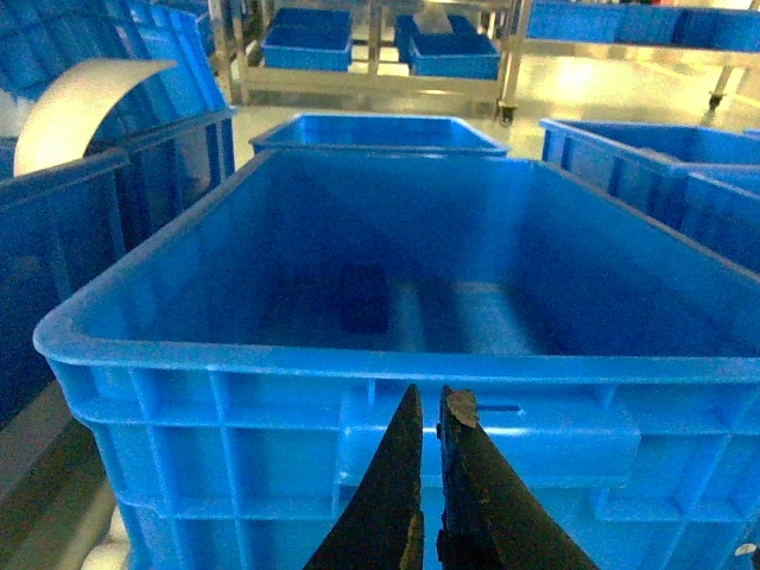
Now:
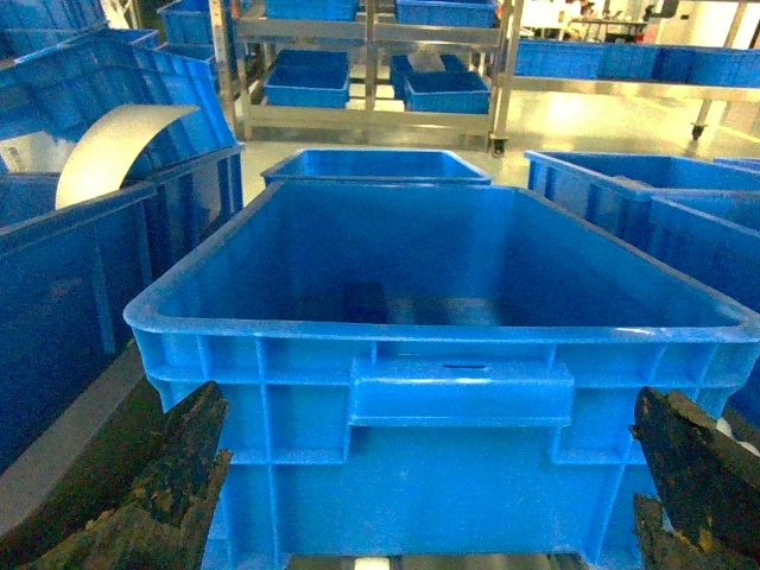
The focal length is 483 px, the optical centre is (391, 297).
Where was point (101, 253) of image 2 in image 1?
[61, 232]
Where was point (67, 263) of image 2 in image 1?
[15, 244]
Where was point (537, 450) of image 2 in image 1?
[577, 503]
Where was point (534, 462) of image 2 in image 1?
[572, 516]
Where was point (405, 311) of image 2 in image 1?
[409, 298]
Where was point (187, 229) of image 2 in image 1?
[169, 201]
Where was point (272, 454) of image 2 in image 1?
[240, 506]
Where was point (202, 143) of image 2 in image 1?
[187, 105]
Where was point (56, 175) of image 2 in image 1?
[14, 139]
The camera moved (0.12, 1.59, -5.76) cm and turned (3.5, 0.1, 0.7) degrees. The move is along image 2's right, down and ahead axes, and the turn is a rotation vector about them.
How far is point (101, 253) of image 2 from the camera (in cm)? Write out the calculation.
Same point in image 1: (61, 232)
Lens distortion: small
Without the rotation = (61, 232) rotated by (-3.5, -0.1, -0.7) degrees = (61, 266)
Parallax in x = 61 - 101 = -40 px
Pixels from centre = 61 - 391 = -330 px
Depth = (focal length × move right - pixels from centre × move ahead) / parallax = (483 × 0.12 - (-330) × (-5.76)) / (-40) = (57.96 - 1900.8) / (-40) = -1842.84 / (-40) = 46.1 cm
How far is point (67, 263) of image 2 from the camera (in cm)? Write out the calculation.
Same point in image 1: (15, 244)
Lens distortion: small
Without the rotation = (15, 244) rotated by (-3.5, -0.1, -0.7) degrees = (15, 278)
Parallax in x = 15 - 67 = -52 px
Pixels from centre = 15 - 391 = -376 px
Depth = (focal length × move right - pixels from centre × move ahead) / parallax = (483 × 0.12 - (-376) × (-5.76)) / (-52) = (57.96 - 2165.76) / (-52) = -2107.8 / (-52) = 40.5 cm
